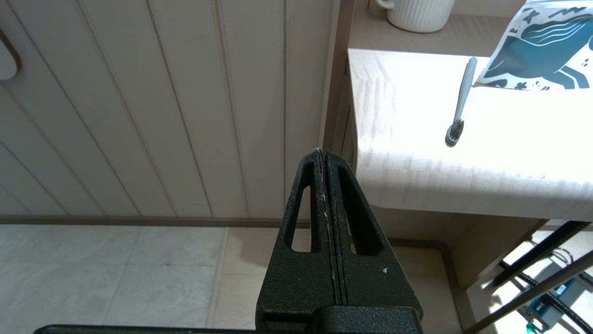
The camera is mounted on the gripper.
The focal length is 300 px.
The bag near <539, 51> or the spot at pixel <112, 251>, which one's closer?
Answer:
The bag near <539, 51>
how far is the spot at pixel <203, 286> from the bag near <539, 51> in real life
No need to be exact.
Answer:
104 cm
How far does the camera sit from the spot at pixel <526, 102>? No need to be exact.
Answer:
32 cm
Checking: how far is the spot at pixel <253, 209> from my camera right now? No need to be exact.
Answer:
105 cm
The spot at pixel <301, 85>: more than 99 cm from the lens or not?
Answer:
No
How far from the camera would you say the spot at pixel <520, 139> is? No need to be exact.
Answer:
29 cm
